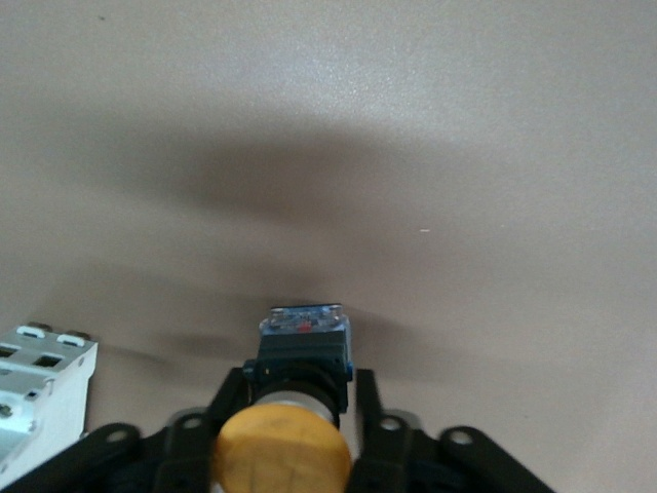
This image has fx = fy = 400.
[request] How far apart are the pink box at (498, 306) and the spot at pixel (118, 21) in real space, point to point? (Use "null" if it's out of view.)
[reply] null
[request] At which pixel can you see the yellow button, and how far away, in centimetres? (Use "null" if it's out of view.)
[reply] (279, 456), 10.6 centimeters
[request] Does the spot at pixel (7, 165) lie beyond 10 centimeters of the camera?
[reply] yep
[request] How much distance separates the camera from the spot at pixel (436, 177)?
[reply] approximately 16.0 centimeters
